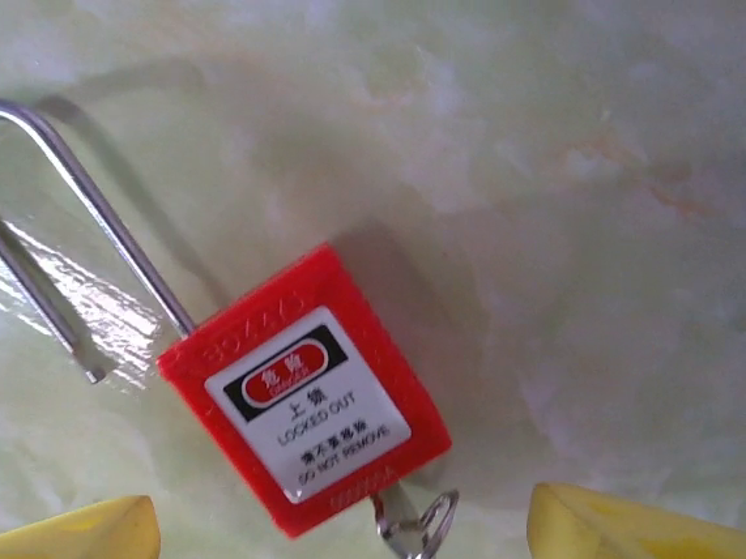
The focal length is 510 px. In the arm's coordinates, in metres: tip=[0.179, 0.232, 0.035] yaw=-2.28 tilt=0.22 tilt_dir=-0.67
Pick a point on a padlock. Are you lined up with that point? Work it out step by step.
Padlock: pixel (294, 378)
Spot straight below the gripper: (341, 493)
Gap right in the picture ≈ -0.008 m
Gap up in the picture ≈ 0.025 m
Picture right, in the arm's axes = (cos(yaw), sin(yaw)) = (cos(-2.28), sin(-2.28)) = (-0.651, -0.759)
Picture up, in the arm's axes = (-sin(yaw), cos(yaw)) = (0.759, -0.651)
Move = gap right × picture right + gap up × picture up = -0.008 × (-0.651, -0.759) + 0.025 × (0.759, -0.651) = (0.024, -0.010) m
New position = tip + move = (0.179, 0.232) + (0.024, -0.010) = (0.203, 0.222) m
Distance to move = √(0.024² + (-0.010)²) = 0.026 m
Lined up (within 0.02 m)? 0.026 ≥ 0.02, so no
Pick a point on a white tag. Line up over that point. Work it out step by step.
White tag: pixel (306, 401)
Spot straight below the gripper: (341, 493)
Gap right in the picture ≈ -0.006 m
Gap up in the picture ≈ 0.020 m
Picture right, in the arm's axes = (cos(yaw), sin(yaw)) = (cos(-2.28), sin(-2.28)) = (-0.651, -0.759)
Picture up, in the arm's axes = (-sin(yaw), cos(yaw)) = (0.759, -0.651)
Move = gap right × picture right + gap up × picture up = -0.006 × (-0.651, -0.759) + 0.020 × (0.759, -0.651) = (0.019, -0.008) m
New position = tip + move = (0.179, 0.232) + (0.019, -0.008) = (0.198, 0.224) m
Distance to move = √(0.019² + (-0.008)²) = 0.021 m
Already lined up (within 0.02 m)? 0.021 ≥ 0.02, so no
